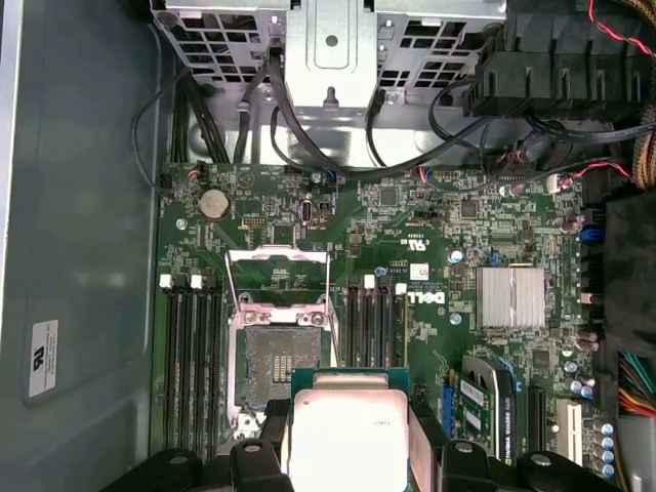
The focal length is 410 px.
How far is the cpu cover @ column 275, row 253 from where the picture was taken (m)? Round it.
approx. 0.28 meters
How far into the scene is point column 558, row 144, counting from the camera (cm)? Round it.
approx. 29 centimeters
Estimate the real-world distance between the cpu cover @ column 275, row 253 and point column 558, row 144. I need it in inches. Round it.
approx. 9 inches
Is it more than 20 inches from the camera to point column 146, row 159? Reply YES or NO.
NO
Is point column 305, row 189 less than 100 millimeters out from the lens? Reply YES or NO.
NO
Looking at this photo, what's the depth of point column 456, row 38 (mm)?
approx. 238 millimeters
